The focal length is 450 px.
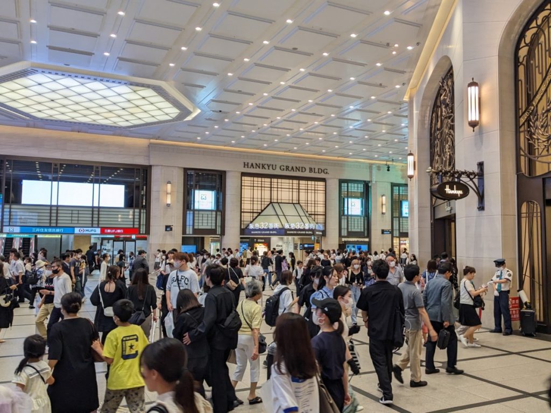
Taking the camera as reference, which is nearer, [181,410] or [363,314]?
[181,410]

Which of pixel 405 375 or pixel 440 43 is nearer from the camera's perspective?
pixel 405 375

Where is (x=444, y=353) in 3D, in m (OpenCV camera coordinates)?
(2.84, 2.46, 7.65)

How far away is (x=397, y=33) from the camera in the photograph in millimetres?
13344

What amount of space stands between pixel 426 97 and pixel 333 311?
44.0 feet

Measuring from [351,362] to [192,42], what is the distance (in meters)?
12.2

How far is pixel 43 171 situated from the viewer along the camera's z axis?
25.8 meters

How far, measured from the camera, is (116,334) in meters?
4.07

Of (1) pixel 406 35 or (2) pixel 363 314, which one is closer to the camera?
(2) pixel 363 314

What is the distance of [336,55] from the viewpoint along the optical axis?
14.9m

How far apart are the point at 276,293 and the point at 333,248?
27.1 meters

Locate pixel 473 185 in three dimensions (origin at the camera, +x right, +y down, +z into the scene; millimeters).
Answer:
(4387, -460, 10094)

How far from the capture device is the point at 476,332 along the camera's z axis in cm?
932

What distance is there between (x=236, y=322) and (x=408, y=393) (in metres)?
2.47

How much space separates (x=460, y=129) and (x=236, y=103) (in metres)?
11.4

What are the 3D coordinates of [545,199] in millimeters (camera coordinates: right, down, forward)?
(5375, -134, 9062)

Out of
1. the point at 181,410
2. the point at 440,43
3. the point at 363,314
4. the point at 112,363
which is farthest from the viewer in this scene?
the point at 440,43

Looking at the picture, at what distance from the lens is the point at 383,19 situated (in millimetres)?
12547

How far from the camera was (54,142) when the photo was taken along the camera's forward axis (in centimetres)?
2572

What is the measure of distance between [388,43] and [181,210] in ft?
60.2

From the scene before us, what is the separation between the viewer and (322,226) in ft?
108

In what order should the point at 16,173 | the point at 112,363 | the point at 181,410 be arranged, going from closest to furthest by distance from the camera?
the point at 181,410, the point at 112,363, the point at 16,173

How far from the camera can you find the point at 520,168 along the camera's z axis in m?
9.53
